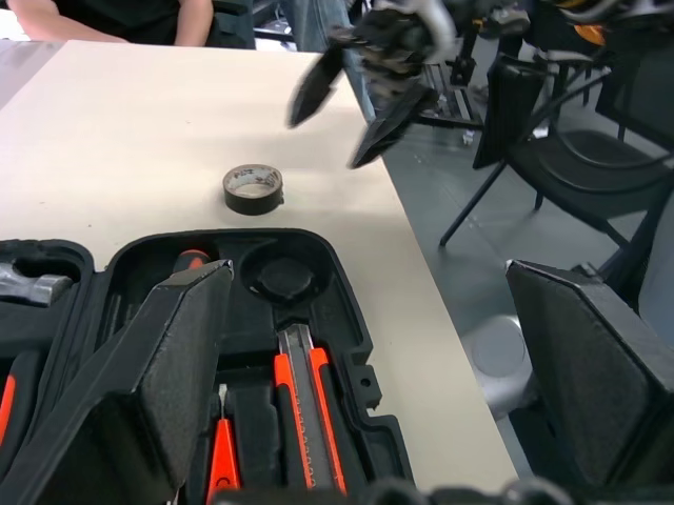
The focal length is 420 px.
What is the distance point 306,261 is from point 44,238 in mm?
186

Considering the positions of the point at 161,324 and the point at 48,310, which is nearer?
the point at 161,324

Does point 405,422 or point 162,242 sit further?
point 162,242

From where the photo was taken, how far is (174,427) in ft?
0.222

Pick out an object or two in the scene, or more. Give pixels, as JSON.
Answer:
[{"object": "person", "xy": [106, 16]}]

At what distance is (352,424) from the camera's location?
0.198 meters

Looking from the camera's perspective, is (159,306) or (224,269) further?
(224,269)

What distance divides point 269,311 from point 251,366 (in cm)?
3.2

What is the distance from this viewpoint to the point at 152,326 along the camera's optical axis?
67 millimetres

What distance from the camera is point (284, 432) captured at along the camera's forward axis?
0.633ft

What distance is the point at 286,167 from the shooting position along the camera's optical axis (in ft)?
1.295

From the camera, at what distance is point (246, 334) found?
22.9 centimetres

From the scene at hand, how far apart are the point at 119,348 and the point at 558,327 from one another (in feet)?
0.258

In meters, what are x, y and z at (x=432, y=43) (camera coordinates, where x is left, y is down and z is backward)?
(-0.064, -0.142, -0.279)

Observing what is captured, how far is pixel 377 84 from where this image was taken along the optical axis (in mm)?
313

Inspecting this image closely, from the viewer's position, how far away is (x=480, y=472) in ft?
0.680

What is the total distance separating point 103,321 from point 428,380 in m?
0.183

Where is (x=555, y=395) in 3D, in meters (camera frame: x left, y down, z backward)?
(-0.043, 0.028, -0.081)
